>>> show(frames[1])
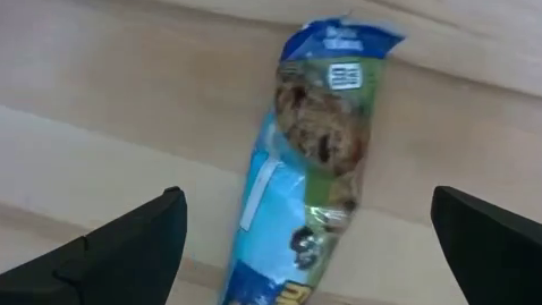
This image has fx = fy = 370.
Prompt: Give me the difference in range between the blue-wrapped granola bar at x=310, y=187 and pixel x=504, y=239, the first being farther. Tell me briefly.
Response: Just about 4.0 cm.

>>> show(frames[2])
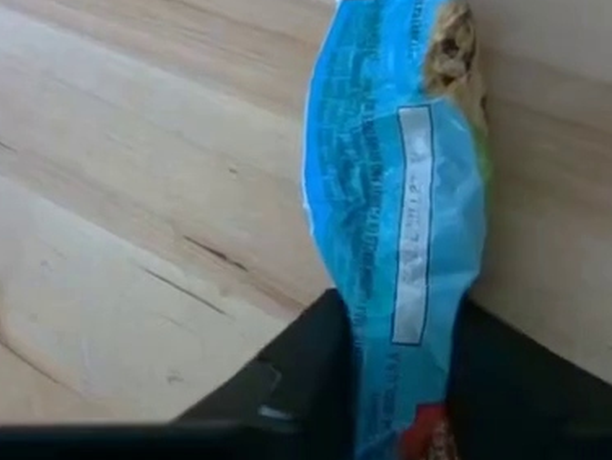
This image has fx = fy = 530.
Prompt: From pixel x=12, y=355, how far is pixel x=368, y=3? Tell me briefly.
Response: Straight line: 13.0 cm.

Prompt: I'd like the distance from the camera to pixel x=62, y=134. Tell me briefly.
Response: Roughly 13.9 cm from the viewpoint.

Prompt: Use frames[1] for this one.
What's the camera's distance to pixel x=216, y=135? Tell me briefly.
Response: About 13.6 cm from the camera.

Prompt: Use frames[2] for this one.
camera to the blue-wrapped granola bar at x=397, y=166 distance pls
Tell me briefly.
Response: 8.5 cm or so.

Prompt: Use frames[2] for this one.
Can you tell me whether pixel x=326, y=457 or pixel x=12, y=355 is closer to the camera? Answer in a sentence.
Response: The closer one is pixel x=326, y=457.

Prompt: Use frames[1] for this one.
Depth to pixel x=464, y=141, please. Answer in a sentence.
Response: I'd say 12.3 cm.

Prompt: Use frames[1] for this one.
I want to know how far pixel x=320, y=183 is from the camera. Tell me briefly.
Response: About 11.7 cm from the camera.

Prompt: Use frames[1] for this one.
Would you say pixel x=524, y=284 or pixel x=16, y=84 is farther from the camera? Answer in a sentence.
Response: Pixel x=16, y=84 is more distant.

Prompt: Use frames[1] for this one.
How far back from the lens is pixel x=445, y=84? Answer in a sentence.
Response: I'd estimate 11.7 cm.

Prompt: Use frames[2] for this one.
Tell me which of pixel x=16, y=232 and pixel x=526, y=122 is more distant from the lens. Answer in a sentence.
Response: I think pixel x=16, y=232.

